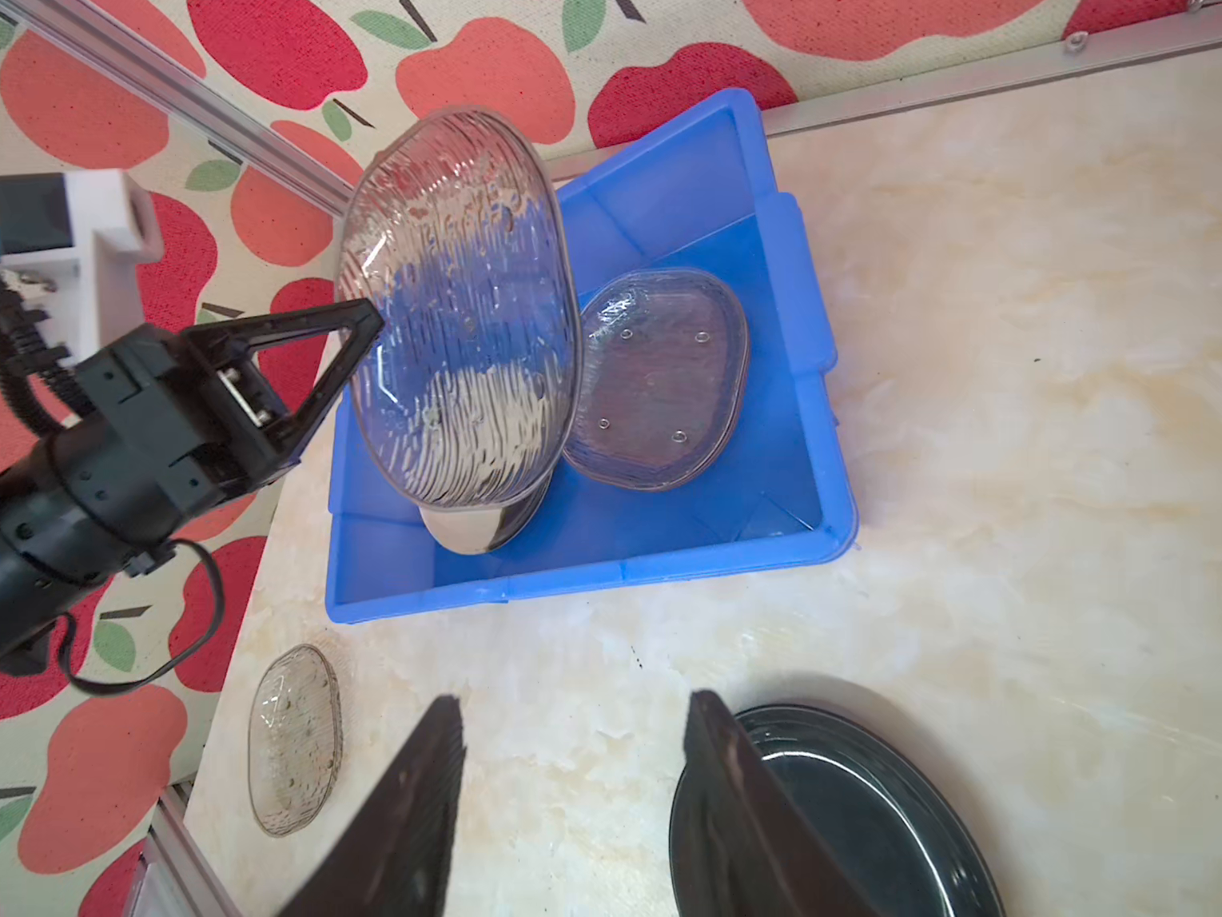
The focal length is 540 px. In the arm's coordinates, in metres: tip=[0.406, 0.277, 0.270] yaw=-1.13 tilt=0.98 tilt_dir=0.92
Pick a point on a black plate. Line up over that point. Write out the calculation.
Black plate: pixel (875, 808)
Spot straight below the gripper: (833, 662)
Gap right in the picture: about 0.010 m
Gap up in the picture: about -0.061 m
Picture right, in the arm's axes = (cos(yaw), sin(yaw)) = (cos(-1.13), sin(-1.13)) = (0.427, -0.904)
Picture up, in the arm's axes = (-sin(yaw), cos(yaw)) = (0.904, 0.427)
Move = gap right * picture right + gap up * picture up = 0.010 * (0.427, -0.904) + (-0.061) * (0.904, 0.427) = (-0.051, -0.035) m
Target = tip + move = (0.406, 0.277) + (-0.051, -0.035) = (0.355, 0.242) m
Distance to move = sqrt((-0.051)^2 + (-0.035)^2) = 0.062 m
Lined up before the move (within 0.02 m)? 0.062 >= 0.02, so no
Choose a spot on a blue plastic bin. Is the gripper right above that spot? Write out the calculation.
Blue plastic bin: pixel (683, 202)
Spot straight below the gripper: (833, 662)
Gap right in the picture: about -0.038 m
Gap up in the picture: about 0.270 m
Picture right, in the arm's axes = (cos(yaw), sin(yaw)) = (cos(-1.13), sin(-1.13)) = (0.427, -0.904)
Picture up, in the arm's axes = (-sin(yaw), cos(yaw)) = (0.904, 0.427)
Move = gap right * picture right + gap up * picture up = -0.038 * (0.427, -0.904) + 0.270 * (0.904, 0.427) = (0.228, 0.150) m
Target = tip + move = (0.406, 0.277) + (0.228, 0.150) = (0.634, 0.427) m
Distance to move = sqrt(0.228^2 + 0.150^2) = 0.273 m
Lined up (within 0.02 m)? 0.273 >= 0.02, so no
